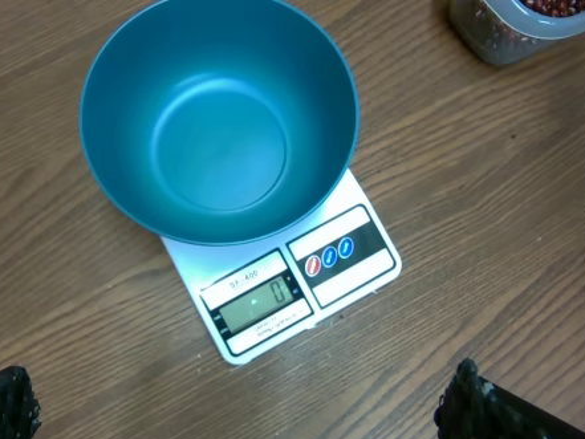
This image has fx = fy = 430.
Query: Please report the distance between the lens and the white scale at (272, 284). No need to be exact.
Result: 318 mm.
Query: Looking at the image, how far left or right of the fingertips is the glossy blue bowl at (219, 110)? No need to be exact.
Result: Left 20 mm.
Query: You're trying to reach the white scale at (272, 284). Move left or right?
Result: Right.
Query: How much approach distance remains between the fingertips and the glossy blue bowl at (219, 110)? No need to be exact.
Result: 268 mm.
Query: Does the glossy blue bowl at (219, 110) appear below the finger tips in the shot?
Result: No.
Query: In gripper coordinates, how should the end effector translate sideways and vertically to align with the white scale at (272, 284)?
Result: Right 20 mm / down 97 mm.
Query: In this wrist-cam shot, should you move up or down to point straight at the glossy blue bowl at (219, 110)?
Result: Up.
